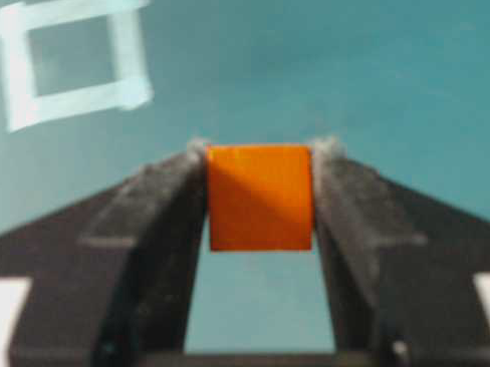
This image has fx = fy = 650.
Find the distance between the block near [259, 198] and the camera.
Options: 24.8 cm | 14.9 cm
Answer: 14.9 cm
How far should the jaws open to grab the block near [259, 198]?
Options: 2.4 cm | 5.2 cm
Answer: 2.4 cm
